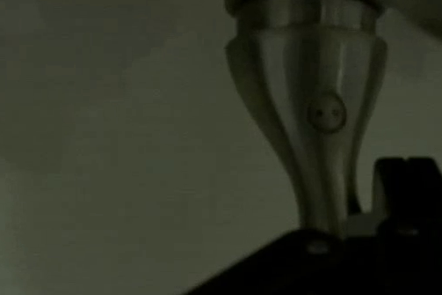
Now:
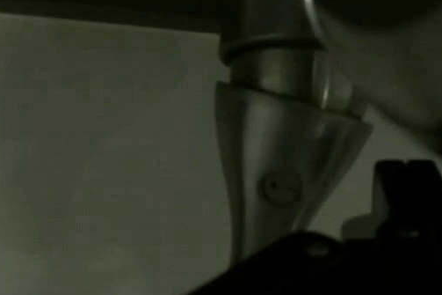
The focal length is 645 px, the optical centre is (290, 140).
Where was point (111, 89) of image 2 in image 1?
[99, 47]
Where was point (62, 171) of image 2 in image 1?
[52, 130]
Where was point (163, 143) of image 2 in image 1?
[153, 101]
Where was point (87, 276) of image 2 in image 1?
[81, 235]
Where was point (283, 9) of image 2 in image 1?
out of view
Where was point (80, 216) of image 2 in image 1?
[72, 175]
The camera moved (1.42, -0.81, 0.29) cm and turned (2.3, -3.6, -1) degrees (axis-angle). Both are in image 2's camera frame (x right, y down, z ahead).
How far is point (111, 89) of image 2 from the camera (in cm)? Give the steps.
Match in image 1: (99, 47)
Lens distortion: small
Corrected for the turn = (99, 47) rotated by (-2.3, 3.6, 1) degrees = (145, 72)
Parallax in x = 145 - 111 = 34 px
Pixels from centre = 145 - 290 = -145 px
Depth = (focal length × move right - pixels from centre × move ahead) / parallax = (645 × 1.42 - (-145) × 0.29) / 34 = (915.9 - (-42.05)) / 34 = 957.95 / 34 = 28.2 cm
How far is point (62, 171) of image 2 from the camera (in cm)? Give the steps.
Match in image 1: (52, 130)
Lens distortion: small
Corrected for the turn = (52, 130) rotated by (-2.3, 3.6, 1) degrees = (97, 152)
Parallax in x = 97 - 62 = 35 px
Pixels from centre = 97 - 290 = -193 px
Depth = (focal length × move right - pixels from centre × move ahead) / parallax = (645 × 1.42 - (-193) × 0.29) / 35 = (915.9 - (-55.97)) / 35 = 971.87 / 35 = 27.8 cm
